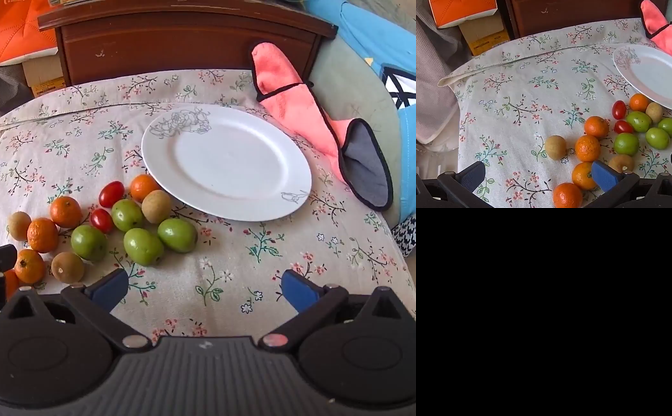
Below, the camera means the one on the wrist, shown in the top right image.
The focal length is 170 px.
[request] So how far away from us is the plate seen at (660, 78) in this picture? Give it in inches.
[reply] approximately 11 inches
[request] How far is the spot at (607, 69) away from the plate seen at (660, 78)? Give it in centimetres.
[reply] approximately 11 centimetres
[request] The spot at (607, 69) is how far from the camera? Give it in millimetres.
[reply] approximately 299 millimetres
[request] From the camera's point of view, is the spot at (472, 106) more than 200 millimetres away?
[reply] yes
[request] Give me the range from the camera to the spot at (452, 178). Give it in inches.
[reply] approximately 3 inches
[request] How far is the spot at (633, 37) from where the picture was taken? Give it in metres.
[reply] approximately 0.37 metres
